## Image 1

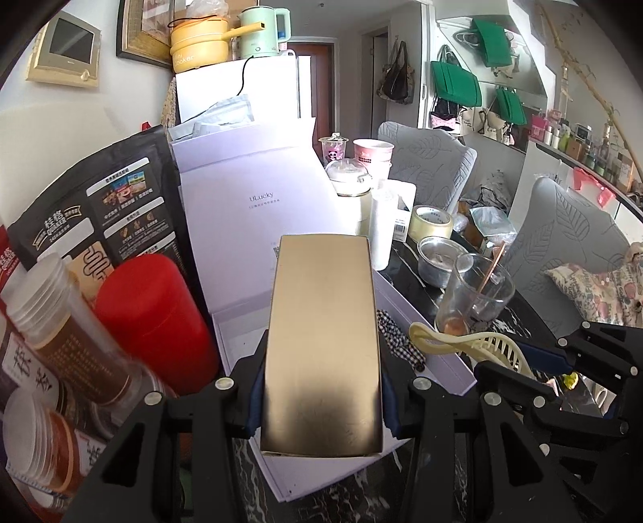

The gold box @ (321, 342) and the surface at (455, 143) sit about 0.726 m from each other.
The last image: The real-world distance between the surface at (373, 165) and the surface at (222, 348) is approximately 0.429 m.
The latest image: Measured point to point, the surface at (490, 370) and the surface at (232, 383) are 0.130 m apart.
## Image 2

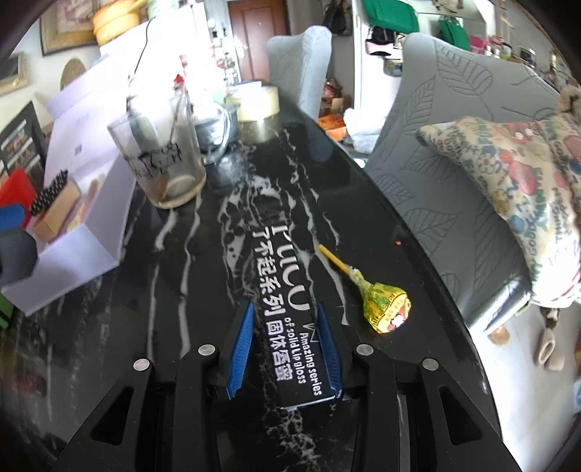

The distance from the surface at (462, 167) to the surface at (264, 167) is 0.227 m.
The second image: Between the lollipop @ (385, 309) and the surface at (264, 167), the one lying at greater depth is the surface at (264, 167).
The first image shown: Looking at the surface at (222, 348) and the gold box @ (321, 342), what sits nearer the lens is the gold box @ (321, 342).
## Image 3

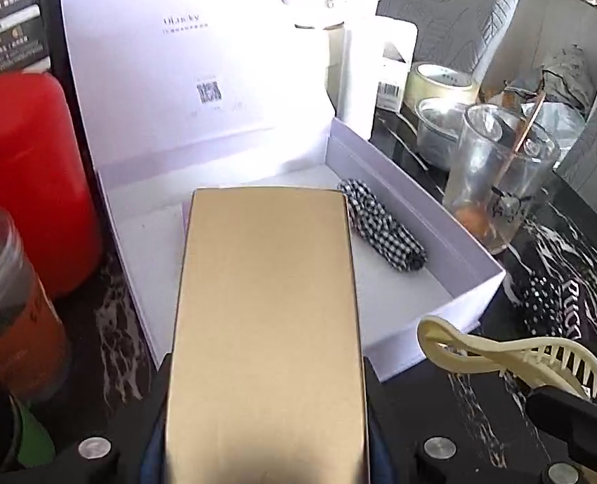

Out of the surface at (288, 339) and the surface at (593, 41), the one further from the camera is the surface at (593, 41).
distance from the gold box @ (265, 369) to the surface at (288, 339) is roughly 0.009 m
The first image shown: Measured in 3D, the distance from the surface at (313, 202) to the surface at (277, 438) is 0.320 m.
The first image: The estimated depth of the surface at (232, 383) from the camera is 0.078 m.
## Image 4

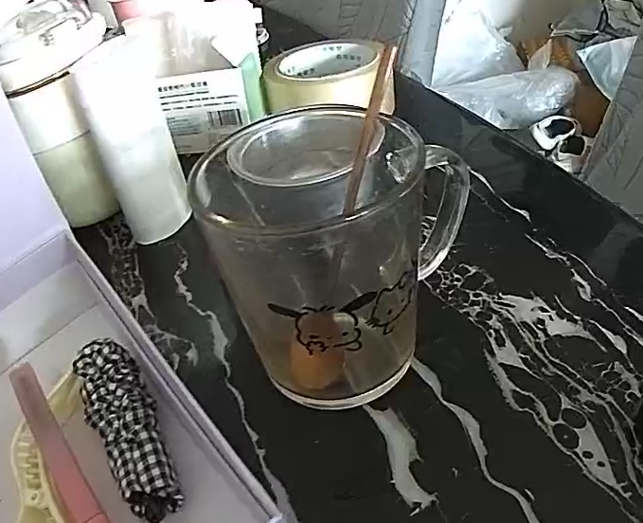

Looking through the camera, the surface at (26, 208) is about 0.304 m away.
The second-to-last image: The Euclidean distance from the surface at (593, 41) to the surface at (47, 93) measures 2.342 m.
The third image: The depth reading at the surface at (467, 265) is 0.297 m.
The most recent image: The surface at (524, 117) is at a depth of 1.703 m.
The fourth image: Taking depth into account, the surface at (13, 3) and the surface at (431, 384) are 0.927 m apart.
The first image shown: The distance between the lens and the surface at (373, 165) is 0.463 m.
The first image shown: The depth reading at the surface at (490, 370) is 0.106 m.
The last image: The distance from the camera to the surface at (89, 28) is 0.347 m.
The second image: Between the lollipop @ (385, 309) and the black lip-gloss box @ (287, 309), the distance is 0.051 m.
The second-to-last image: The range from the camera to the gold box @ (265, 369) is 0.094 m.
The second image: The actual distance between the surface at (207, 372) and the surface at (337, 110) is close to 2.253 m.
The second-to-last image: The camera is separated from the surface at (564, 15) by 1.734 m.
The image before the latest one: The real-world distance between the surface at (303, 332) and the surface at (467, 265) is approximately 0.232 m.
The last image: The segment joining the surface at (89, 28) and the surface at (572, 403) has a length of 0.366 m.
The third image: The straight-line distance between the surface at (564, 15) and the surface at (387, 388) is 2.392 m.
